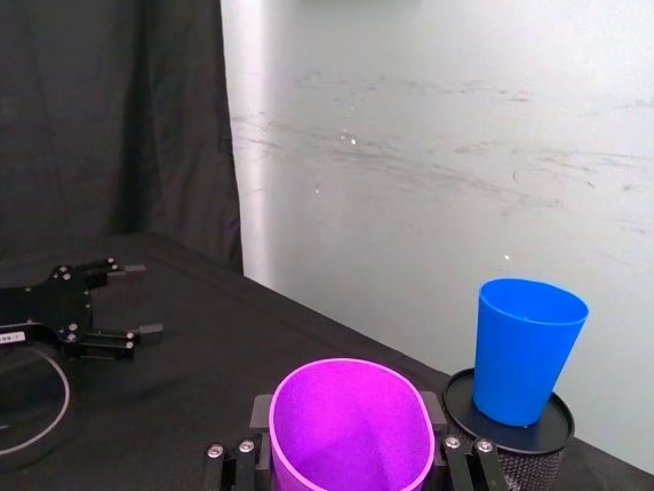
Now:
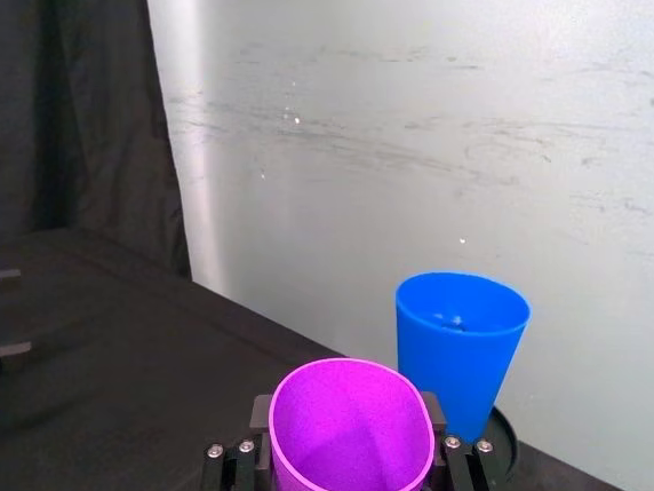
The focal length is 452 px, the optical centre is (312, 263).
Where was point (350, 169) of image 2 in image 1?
[402, 188]
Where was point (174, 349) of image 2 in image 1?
[255, 341]
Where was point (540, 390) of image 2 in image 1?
[577, 399]
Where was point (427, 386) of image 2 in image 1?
[504, 365]
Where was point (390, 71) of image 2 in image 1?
[444, 100]
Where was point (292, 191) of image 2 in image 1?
[344, 206]
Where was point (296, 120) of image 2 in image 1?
[353, 141]
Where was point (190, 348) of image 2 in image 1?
[268, 341]
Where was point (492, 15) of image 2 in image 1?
[542, 55]
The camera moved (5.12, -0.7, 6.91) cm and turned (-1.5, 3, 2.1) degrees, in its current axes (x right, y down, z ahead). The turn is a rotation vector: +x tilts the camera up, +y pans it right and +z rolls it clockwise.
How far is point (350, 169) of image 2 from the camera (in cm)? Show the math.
Same point in image 1: (402, 188)
Lens distortion: small
Corrected for the turn = (402, 188) rotated by (1.5, -3, -2.1) degrees = (375, 174)
Shift in x = 375 − 350 = 25 px
Pixels from centre = 375 − 312 = 63 px
Depth = (focal length × move right − pixels from centre × move ahead) ÷ shift = (452 × 5.12 − 63 × 6.91) ÷ 25 = (2314.24 − 435.33) ÷ 25 = 1878.91 ÷ 25 = 75.2 cm
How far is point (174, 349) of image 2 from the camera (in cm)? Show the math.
Same point in image 1: (255, 341)
Lens distortion: small
Corrected for the turn = (255, 341) rotated by (1.5, -3, -2.1) degrees = (234, 332)
Shift in x = 234 − 174 = 60 px
Pixels from centre = 234 − 312 = -78 px
Depth = (focal length × move right − pixels from centre × move ahead) ÷ shift = (452 × 5.12 − (-78) × 6.91) ÷ 60 = (2314.24 − (-538.98)) ÷ 60 = 2853.22 ÷ 60 = 47.6 cm
